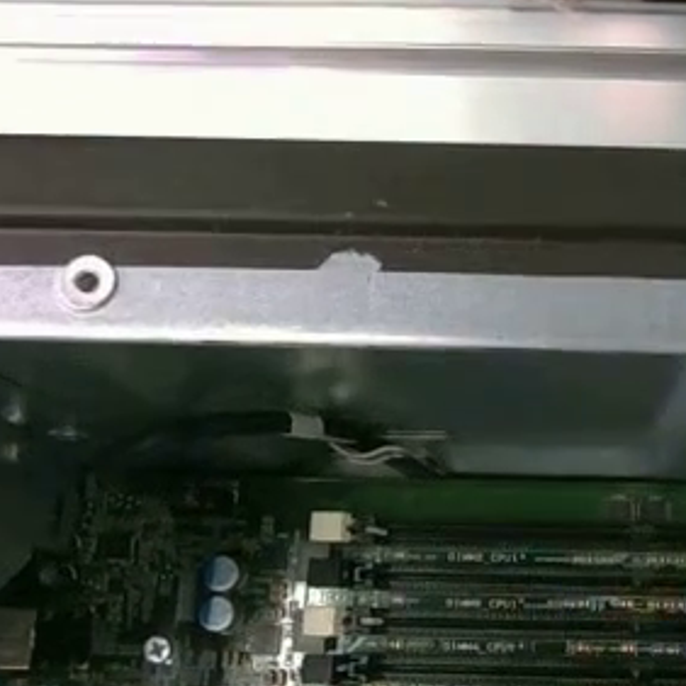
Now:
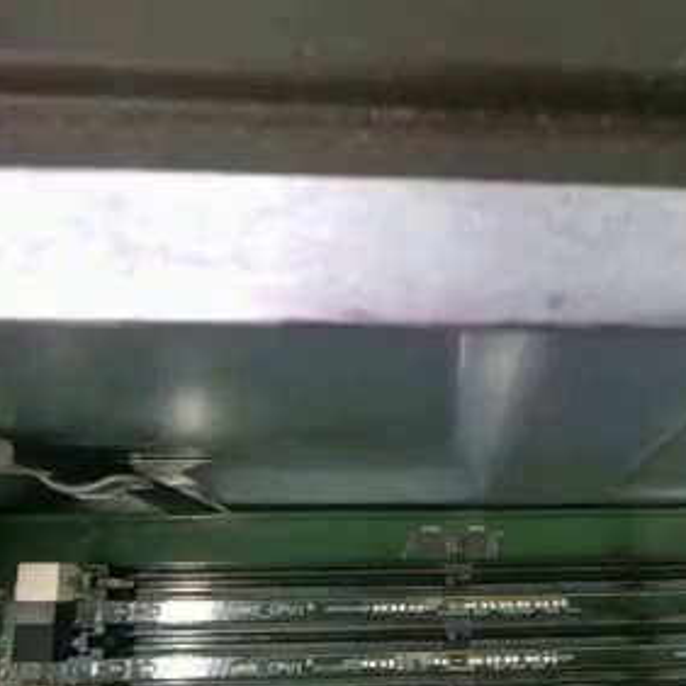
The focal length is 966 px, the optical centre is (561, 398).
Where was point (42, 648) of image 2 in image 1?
[329, 577]
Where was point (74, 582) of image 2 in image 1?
[350, 528]
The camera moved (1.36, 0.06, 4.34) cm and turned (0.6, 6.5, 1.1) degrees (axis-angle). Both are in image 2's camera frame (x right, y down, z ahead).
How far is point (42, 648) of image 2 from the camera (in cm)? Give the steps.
Same point in image 1: (329, 577)
Lens distortion: small
Corrected for the turn = (329, 577) rotated by (-0.6, -6.5, -1.1) degrees = (212, 600)
Disparity in x = 212 − 42 = 170 px
Pixels from centre = 212 − 561 = -349 px
Depth = (focal length × move right − pixels from centre × move ahead) / disparity = (966 × 1.36 − (-349) × 4.34) / 170 = (1313.76 − (-1514.66)) / 170 = 2828.42 / 170 = 16.6 cm
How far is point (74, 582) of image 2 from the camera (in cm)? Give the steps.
Same point in image 1: (350, 528)
Lens distortion: small
Corrected for the turn = (350, 528) rotated by (-0.6, -6.5, -1.1) degrees = (234, 548)
Disparity in x = 234 − 74 = 160 px
Pixels from centre = 234 − 561 = -327 px
Depth = (focal length × move right − pixels from centre × move ahead) / disparity = (966 × 1.36 − (-327) × 4.34) / 160 = (1313.76 − (-1419.18)) / 160 = 2732.94 / 160 = 17.1 cm
